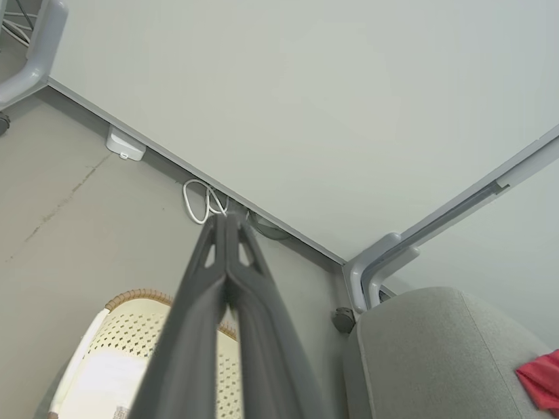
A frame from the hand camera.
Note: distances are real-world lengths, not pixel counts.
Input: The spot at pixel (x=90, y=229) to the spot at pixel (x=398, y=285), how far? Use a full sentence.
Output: Going straight from the spot at pixel (x=90, y=229) to the spot at pixel (x=398, y=285) covers 90 cm.
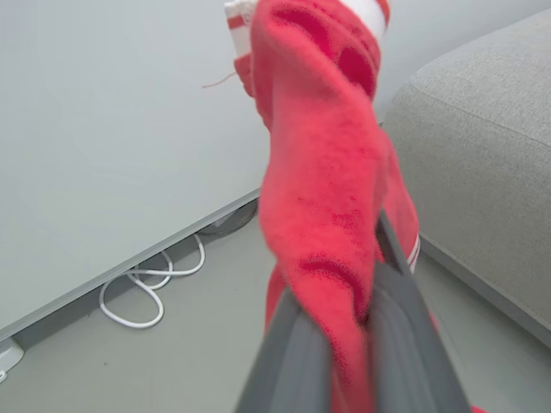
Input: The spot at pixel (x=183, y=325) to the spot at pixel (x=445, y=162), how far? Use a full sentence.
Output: Going straight from the spot at pixel (x=183, y=325) to the spot at pixel (x=445, y=162) covers 52 cm.
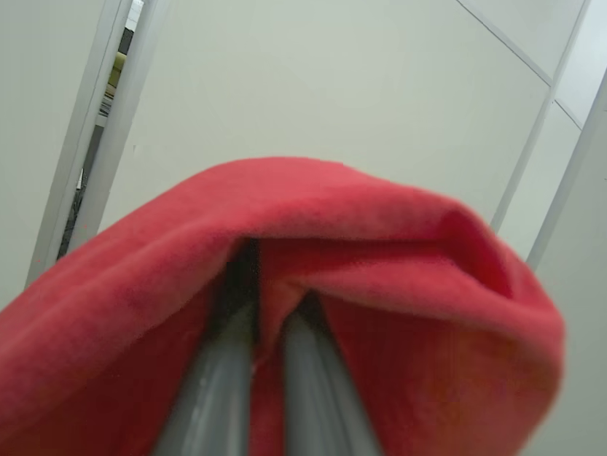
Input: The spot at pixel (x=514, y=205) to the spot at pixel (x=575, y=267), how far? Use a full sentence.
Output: Going straight from the spot at pixel (x=514, y=205) to the spot at pixel (x=575, y=267) covers 28 cm.
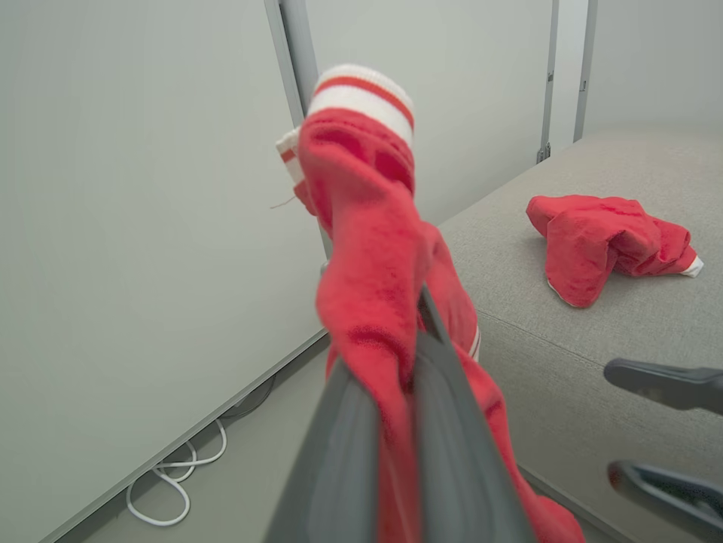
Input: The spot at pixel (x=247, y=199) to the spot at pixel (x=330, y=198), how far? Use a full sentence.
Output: Going straight from the spot at pixel (x=247, y=199) to the spot at pixel (x=330, y=198) covers 65 cm.
